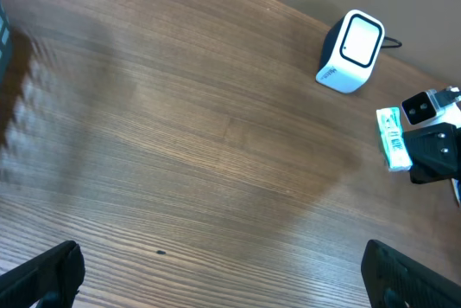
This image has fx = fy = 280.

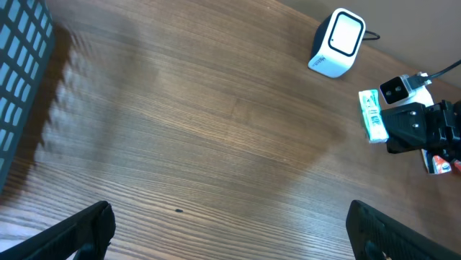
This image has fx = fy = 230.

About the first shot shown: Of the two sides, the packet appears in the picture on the right.
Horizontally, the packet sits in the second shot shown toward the right.
